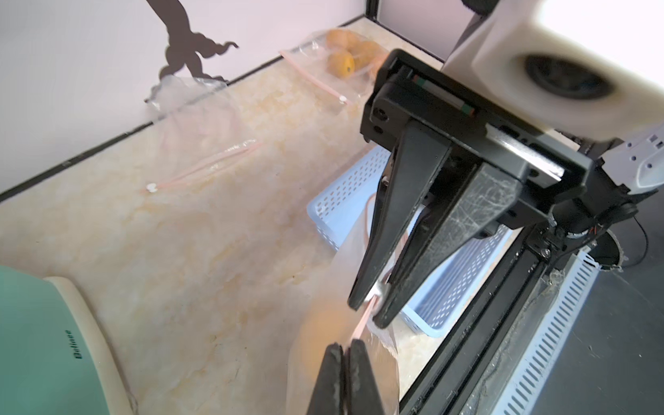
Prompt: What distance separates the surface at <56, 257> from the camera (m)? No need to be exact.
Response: 0.46 meters

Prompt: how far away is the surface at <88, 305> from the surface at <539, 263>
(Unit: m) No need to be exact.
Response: 0.74 meters

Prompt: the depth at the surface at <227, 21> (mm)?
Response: 647 millimeters

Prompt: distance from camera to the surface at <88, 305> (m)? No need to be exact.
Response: 0.43 meters

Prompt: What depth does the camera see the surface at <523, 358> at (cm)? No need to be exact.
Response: 39 centimeters

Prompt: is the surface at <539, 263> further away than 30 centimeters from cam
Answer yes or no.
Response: yes

